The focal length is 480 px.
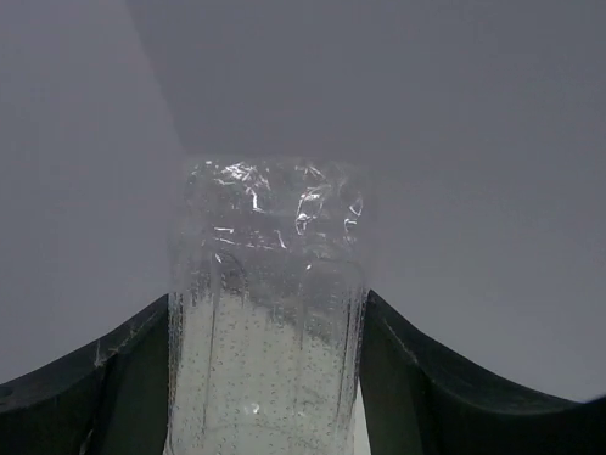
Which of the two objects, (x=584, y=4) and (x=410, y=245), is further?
(x=410, y=245)

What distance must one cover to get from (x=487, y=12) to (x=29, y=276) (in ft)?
2.016

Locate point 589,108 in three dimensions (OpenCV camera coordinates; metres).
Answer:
(0.230, -0.095, 0.393)

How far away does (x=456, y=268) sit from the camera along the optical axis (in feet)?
1.638

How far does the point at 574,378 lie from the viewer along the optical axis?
481mm

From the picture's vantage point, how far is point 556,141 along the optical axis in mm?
409

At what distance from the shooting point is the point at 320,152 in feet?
1.740

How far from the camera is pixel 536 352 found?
0.494 m

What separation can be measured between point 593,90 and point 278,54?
0.932 feet

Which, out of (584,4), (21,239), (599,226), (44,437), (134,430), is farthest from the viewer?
(21,239)

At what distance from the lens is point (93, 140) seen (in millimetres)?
643

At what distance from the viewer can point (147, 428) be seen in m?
0.107

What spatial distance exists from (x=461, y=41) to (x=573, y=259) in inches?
8.40

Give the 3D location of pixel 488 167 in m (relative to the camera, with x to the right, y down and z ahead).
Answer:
(0.166, -0.054, 0.437)

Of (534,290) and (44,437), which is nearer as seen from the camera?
(44,437)

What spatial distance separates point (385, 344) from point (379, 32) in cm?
39.7

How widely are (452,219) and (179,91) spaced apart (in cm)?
38.8

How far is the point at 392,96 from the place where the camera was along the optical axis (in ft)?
1.490

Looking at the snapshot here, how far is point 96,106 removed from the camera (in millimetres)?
633

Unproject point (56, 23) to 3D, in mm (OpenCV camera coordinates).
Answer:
(-295, -244, 567)

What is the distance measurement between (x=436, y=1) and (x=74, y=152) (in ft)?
1.559

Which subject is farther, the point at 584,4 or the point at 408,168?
the point at 408,168

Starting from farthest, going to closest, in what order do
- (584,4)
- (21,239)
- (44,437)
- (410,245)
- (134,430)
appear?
1. (21,239)
2. (410,245)
3. (584,4)
4. (134,430)
5. (44,437)
